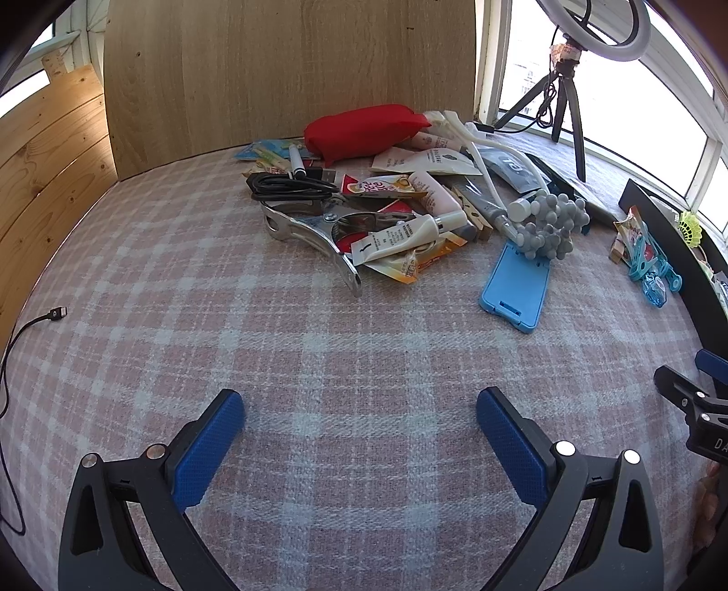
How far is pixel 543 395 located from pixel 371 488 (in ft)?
0.299

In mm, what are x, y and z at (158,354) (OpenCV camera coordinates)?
(-113, 26, 126)

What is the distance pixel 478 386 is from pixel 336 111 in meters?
0.330

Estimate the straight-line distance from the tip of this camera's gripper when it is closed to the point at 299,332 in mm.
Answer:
38

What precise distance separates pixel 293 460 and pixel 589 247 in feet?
0.874

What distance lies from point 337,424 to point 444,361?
56 millimetres

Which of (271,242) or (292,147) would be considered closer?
(271,242)

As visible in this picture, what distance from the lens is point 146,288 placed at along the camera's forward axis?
0.156 m

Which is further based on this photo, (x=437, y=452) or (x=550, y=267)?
(x=550, y=267)

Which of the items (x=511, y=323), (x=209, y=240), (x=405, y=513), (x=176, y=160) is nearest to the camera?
(x=405, y=513)

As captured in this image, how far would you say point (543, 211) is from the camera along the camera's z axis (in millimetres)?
130

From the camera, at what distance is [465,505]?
85 millimetres

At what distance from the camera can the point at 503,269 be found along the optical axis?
0.505 feet

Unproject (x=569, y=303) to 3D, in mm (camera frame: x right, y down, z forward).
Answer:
(135, -3, 144)

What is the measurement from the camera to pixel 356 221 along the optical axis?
0.532 ft

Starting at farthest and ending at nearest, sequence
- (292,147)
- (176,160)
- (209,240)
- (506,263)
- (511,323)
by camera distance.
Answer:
(176,160)
(292,147)
(209,240)
(506,263)
(511,323)

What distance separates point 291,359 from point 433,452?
75 mm

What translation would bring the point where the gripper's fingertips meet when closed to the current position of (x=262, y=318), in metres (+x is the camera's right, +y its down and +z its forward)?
(-0.051, -0.030, 0.010)

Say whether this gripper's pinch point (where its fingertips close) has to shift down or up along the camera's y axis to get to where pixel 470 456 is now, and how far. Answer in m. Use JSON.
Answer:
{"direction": "down", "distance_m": 0.027}

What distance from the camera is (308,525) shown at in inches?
3.26

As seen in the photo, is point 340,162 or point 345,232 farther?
point 340,162

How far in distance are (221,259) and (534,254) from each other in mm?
204

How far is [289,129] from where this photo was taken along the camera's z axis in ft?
0.960

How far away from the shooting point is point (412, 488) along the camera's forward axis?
0.300 feet

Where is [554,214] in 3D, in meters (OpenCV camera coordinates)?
(0.111, -0.054, 0.125)

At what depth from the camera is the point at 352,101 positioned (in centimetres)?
27.0

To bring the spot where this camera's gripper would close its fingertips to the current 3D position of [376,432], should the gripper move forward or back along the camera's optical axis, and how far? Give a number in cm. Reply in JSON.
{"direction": "back", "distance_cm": 2.4}
